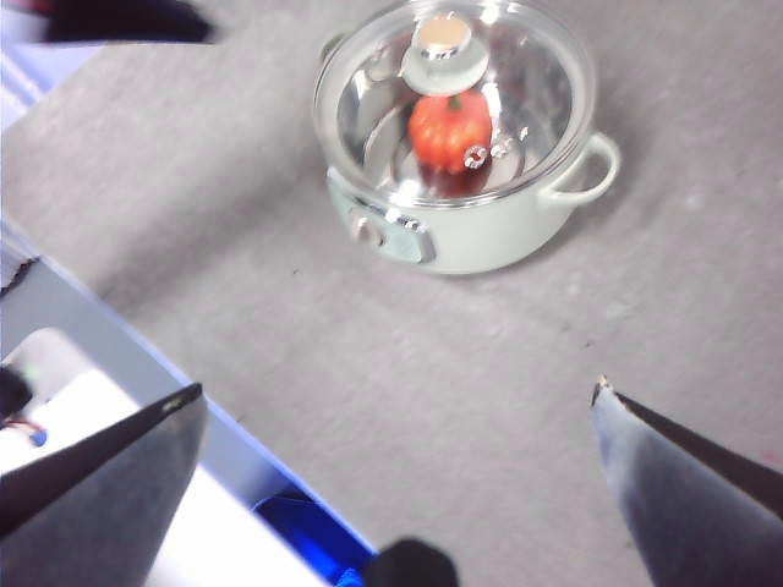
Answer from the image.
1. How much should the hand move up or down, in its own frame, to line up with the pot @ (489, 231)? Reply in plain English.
For the arm to point straight at the pot @ (489, 231), its up/down shift in the end effector's frame is 4.7 cm down.
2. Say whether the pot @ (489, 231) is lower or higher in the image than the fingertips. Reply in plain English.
In the image, the pot @ (489, 231) appears higher than the fingertips.
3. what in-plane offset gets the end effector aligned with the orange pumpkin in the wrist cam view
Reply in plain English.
Shift 4.5 cm to the right and 2.5 cm up.
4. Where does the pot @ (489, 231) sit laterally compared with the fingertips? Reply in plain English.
About 7.5 cm to the right.
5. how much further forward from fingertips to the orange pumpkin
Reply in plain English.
Around 39.6 cm to go.
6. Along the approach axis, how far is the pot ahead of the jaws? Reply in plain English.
Close to 33.1 cm.
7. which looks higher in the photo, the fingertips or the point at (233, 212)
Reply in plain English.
In the photo, the point at (233, 212) appears higher than the fingertips.
